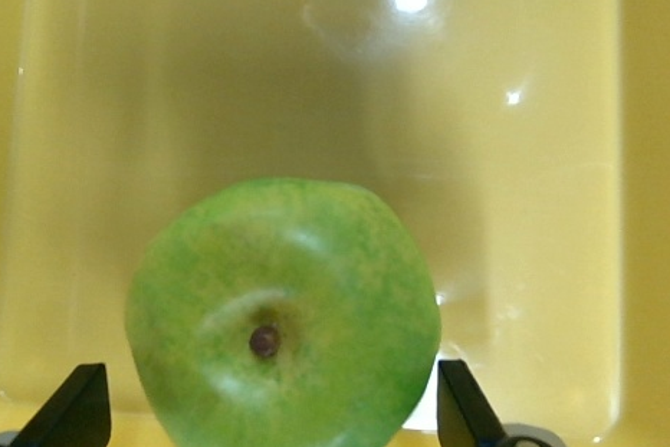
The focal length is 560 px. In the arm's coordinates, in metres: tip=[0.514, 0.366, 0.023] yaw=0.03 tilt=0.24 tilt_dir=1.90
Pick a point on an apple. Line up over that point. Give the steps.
Apple: at (282, 314)
Where the gripper would land: (273, 371)
Error right in the image ~ 0.008 m
Error up in the image ~ 0.024 m
Image right, in the arm's axes = (cos(yaw), sin(yaw)) = (cos(0.03), sin(0.03)) = (1.000, 0.030)
Image up, in the arm's axes = (-sin(yaw), cos(yaw)) = (-0.030, 1.000)
Move = error right * image right + error up * image up = 0.008 * (1.000, 0.030) + 0.024 * (-0.030, 1.000) = (0.007, 0.024) m
New position = tip + move = (0.514, 0.366) + (0.007, 0.024) = (0.521, 0.390) m
Distance to move = sqrt(0.007**2 + 0.024**2) = 0.025 m
Already lined up (within 0.02 m)? 0.025 >= 0.02, so no
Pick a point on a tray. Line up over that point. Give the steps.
Tray: at (483, 22)
Where the gripper would land: (273, 371)
Error right in the image ~ 0.072 m
Error up in the image ~ 0.114 m
Image right, in the arm's axes = (cos(yaw), sin(yaw)) = (cos(0.03), sin(0.03)) = (1.000, 0.030)
Image up, in the arm's axes = (-sin(yaw), cos(yaw)) = (-0.030, 1.000)
Move = error right * image right + error up * image up = 0.072 * (1.000, 0.030) + 0.114 * (-0.030, 1.000) = (0.069, 0.116) m
New position = tip + move = (0.514, 0.366) + (0.069, 0.116) = (0.583, 0.482) m
Distance to move = sqrt(0.069**2 + 0.116**2) = 0.135 m
Already lined up (within 0.02 m)? 0.135 >= 0.02, so no
